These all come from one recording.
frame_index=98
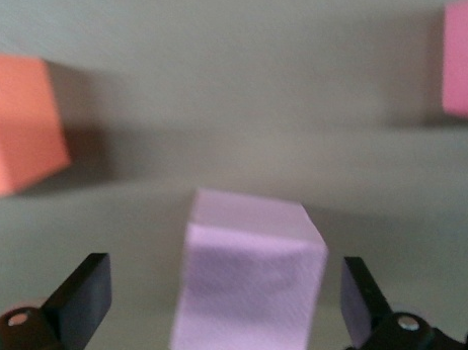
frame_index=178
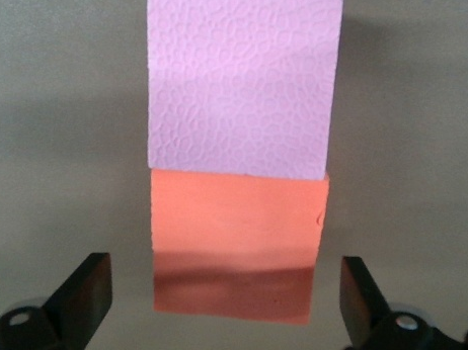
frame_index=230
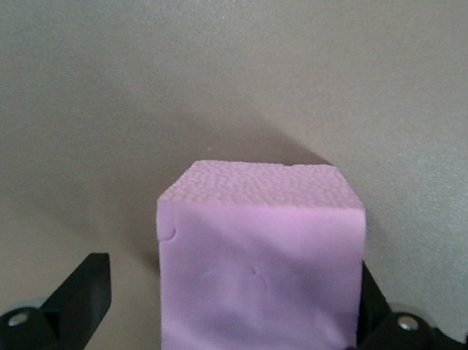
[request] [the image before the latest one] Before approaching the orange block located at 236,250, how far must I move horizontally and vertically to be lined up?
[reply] Shift 0.2 inches to the right and 0.8 inches up.
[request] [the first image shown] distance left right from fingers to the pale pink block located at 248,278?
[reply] Close to 0.4 inches to the right.
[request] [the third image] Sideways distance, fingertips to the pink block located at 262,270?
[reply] 0.5 inches to the right, more or less.
